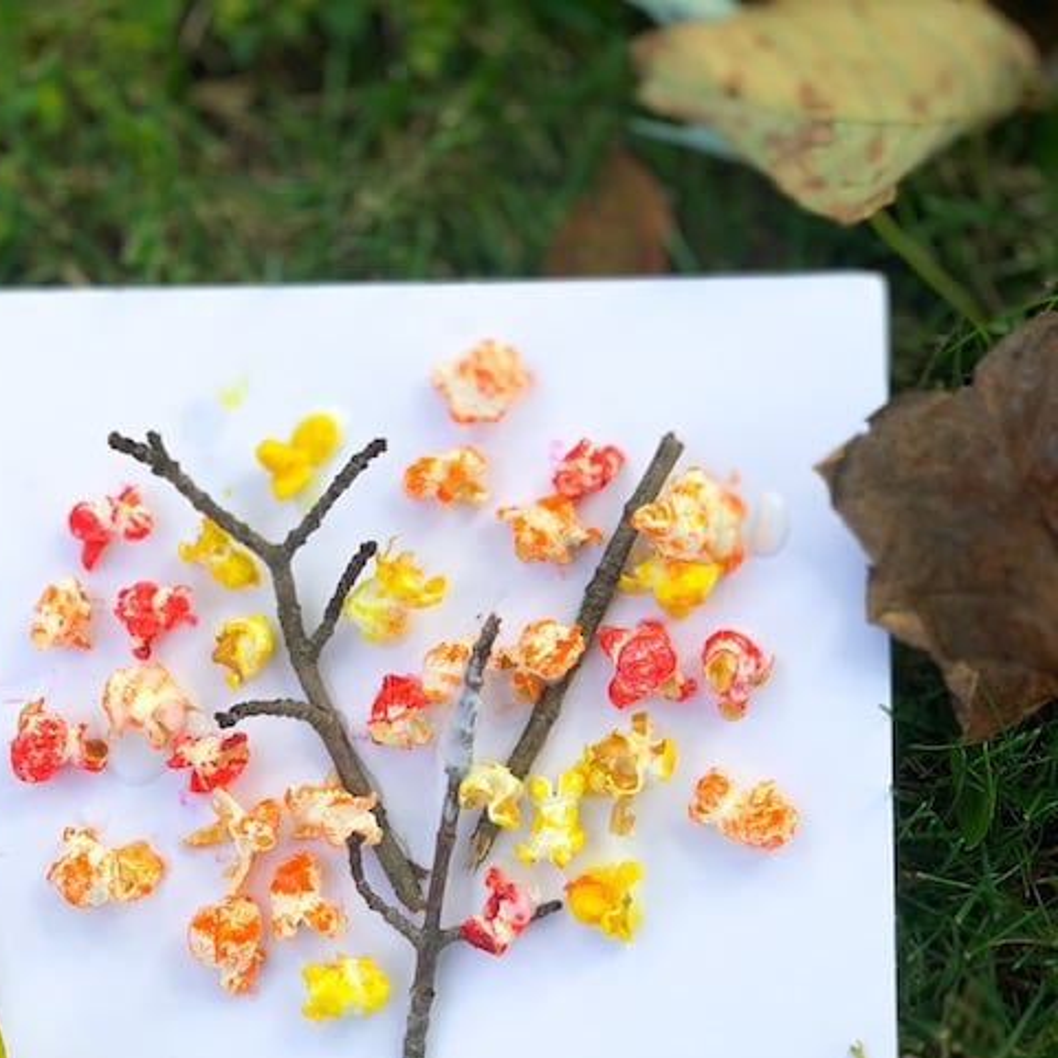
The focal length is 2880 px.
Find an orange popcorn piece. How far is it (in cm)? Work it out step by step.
Position in the image: (102, 869)
Endpoints: (49, 865), (163, 872)
Size in pixels = sqrt((163 - 49)^2 + (872 - 865)^2) = 114 px
Real size: about 2.5 cm
Depth = focal length * real size / size in pixels = 2880 * 2.5 / 114 = 63.2 cm
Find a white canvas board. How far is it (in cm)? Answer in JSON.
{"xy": [561, 1050], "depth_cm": 61.6}
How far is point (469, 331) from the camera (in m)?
0.642
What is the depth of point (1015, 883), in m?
0.635
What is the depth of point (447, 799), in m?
0.603
